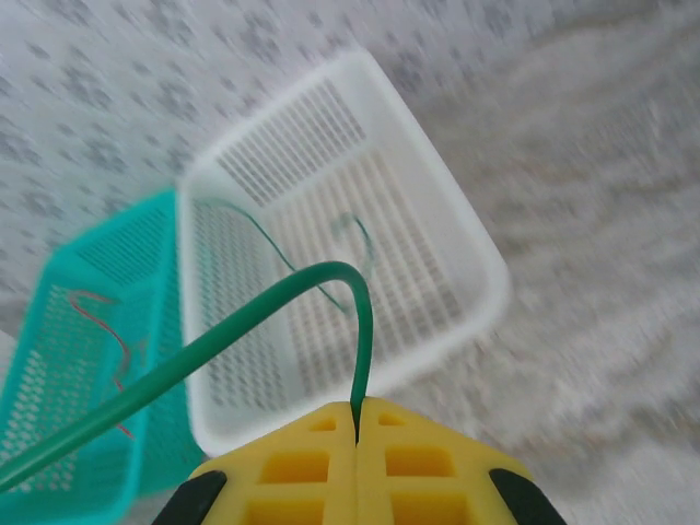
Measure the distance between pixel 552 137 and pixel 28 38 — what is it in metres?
0.496

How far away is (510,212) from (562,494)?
231 mm

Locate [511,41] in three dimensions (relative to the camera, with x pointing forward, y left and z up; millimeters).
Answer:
(494, -186, 259)

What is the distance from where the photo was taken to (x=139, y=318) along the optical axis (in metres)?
0.594

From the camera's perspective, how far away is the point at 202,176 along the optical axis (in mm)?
503

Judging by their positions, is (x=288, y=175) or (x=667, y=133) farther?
(x=288, y=175)

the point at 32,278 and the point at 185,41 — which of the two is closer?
the point at 185,41

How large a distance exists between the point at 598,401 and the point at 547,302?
82mm

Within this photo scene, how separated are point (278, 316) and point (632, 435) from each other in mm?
327

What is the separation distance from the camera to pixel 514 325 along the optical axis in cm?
34.9

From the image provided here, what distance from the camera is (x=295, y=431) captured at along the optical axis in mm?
77

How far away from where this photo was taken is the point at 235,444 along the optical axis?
12.00 inches

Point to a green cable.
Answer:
(264,312)

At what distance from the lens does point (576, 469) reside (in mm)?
288

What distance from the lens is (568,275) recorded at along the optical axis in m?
0.346

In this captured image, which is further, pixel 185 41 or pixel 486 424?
pixel 185 41

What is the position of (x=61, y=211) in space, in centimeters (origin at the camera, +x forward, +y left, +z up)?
(54.5, 37.3, 6.6)

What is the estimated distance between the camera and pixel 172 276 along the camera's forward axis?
44.5cm
